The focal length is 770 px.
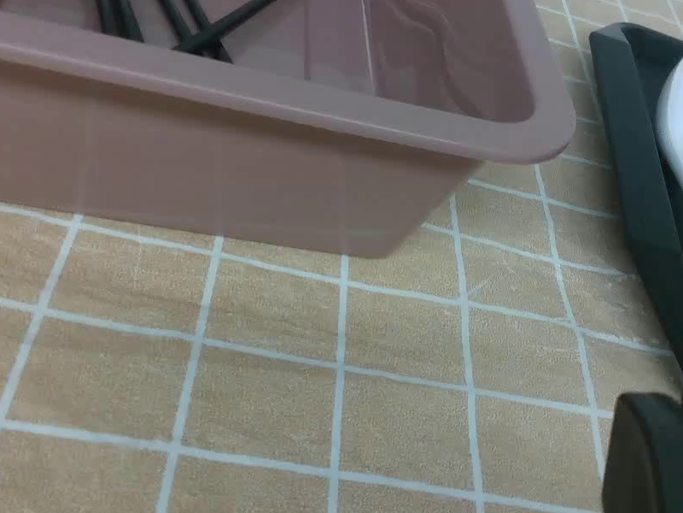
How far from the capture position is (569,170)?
0.379 m

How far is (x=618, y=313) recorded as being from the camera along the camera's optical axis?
1.046ft

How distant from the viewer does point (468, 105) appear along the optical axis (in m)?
0.285

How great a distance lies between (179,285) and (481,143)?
112mm

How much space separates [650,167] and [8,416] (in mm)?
281

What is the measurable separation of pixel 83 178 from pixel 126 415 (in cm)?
7.5

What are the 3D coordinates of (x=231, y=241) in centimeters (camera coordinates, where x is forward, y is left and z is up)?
(28.0, 3.9, 0.5)

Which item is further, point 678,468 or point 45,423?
point 45,423

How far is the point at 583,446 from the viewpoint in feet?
0.873

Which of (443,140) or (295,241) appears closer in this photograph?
(443,140)

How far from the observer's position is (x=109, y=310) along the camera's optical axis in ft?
0.808

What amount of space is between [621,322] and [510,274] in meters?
0.050

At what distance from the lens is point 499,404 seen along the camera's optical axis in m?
0.267

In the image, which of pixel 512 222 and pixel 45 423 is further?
pixel 512 222

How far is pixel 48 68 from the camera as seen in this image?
185mm

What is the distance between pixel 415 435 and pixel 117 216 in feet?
0.408

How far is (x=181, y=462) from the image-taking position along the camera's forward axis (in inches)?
8.66

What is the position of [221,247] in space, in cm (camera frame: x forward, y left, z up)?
(27.7, 4.3, 0.3)

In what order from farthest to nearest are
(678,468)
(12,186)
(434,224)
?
1. (434,224)
2. (12,186)
3. (678,468)

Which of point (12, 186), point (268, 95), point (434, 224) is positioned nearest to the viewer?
point (268, 95)

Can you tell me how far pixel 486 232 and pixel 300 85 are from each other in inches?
5.86

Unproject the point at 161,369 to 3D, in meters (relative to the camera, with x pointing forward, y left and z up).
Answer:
(0.238, 0.055, -0.034)

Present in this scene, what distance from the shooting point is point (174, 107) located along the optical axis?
0.209 metres
